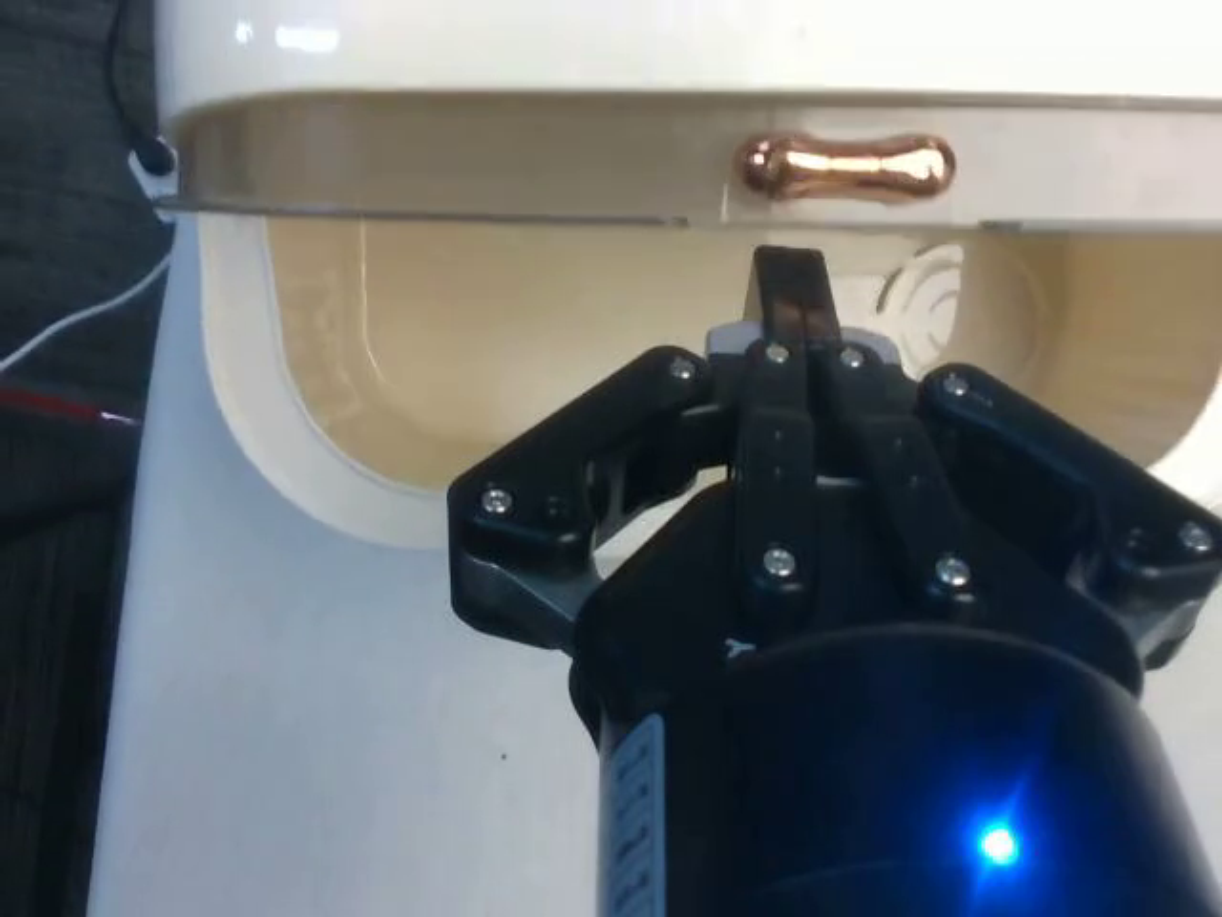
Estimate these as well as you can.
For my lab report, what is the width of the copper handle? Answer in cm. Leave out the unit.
1.1
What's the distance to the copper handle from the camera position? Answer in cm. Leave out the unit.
24.4
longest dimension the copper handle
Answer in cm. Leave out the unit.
4.7
